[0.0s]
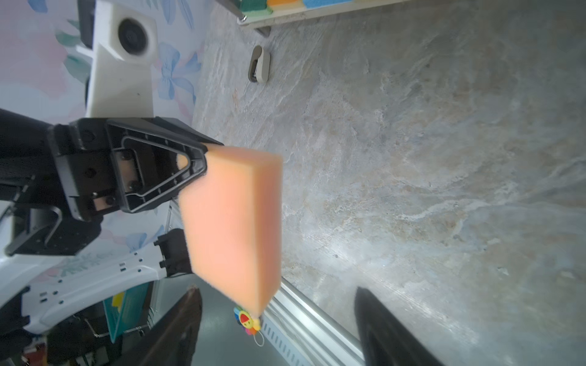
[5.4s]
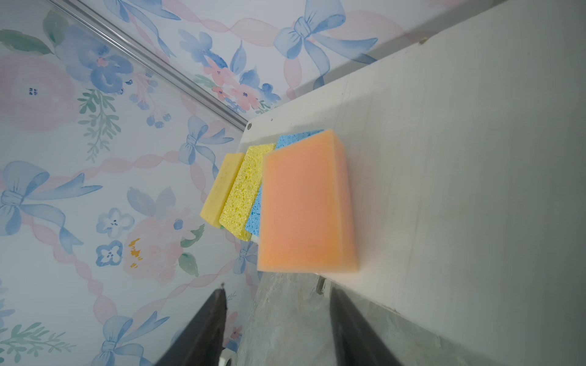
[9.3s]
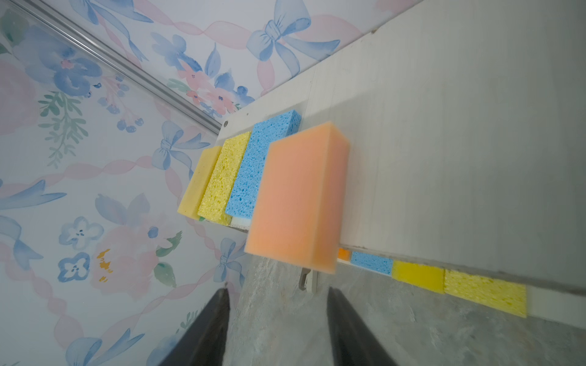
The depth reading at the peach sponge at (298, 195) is 15.3 centimetres.
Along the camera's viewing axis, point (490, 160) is 10.4 centimetres out.
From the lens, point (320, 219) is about 13.6 centimetres away.
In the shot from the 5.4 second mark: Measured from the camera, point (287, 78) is 45.7 centimetres away.
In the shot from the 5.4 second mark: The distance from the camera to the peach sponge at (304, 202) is 16.1 centimetres.
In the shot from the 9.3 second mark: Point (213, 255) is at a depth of 71.0 centimetres.
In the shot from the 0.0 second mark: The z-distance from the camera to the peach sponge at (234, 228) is 13.2 centimetres.
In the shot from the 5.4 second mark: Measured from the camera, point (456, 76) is 14.1 centimetres away.
